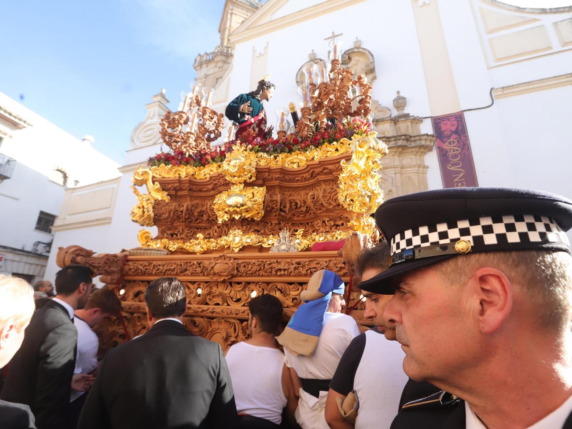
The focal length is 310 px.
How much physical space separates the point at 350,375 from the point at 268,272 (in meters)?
1.21

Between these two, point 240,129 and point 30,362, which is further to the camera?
point 240,129

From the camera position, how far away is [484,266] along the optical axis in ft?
2.37

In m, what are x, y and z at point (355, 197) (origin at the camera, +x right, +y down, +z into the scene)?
(0.65, -0.16, 2.88)

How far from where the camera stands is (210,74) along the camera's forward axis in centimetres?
1516

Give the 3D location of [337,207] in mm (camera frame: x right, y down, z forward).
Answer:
(521, -73, 3094)

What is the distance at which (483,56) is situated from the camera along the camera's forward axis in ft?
27.0

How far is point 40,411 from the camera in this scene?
204cm

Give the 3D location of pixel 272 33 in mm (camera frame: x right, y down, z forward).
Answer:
(-535, -7012, 11956)

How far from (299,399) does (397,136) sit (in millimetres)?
6934

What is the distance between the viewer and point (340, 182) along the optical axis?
9.78ft

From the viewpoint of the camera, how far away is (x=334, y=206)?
310 centimetres

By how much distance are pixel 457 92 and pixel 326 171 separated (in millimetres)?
6889

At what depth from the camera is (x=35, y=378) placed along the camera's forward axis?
2.14 meters

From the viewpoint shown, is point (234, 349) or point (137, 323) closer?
point (234, 349)

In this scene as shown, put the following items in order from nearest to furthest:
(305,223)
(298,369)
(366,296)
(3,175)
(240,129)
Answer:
(366,296) < (298,369) < (305,223) < (240,129) < (3,175)

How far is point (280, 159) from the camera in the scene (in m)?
3.34

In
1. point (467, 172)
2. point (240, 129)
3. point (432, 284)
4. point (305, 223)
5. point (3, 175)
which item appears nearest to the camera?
point (432, 284)

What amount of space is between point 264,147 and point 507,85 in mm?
7652

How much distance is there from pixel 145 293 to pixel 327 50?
1068 cm

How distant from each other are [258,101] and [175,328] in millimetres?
3401

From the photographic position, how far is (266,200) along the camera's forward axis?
337cm

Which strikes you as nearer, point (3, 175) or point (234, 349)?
point (234, 349)
